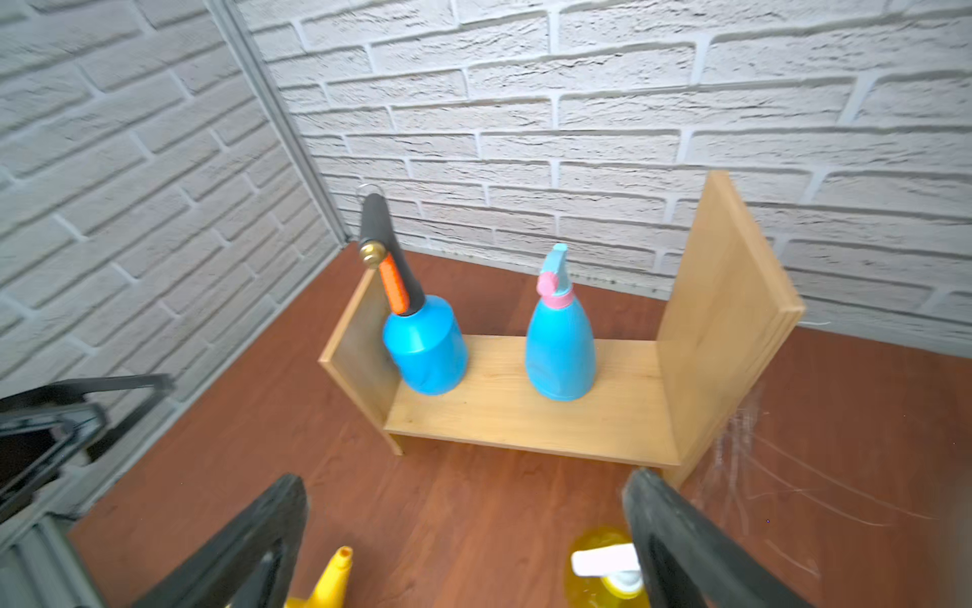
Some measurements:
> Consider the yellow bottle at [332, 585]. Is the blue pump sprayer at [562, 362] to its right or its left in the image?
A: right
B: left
A: right
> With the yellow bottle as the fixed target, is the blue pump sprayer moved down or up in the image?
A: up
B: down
B: down
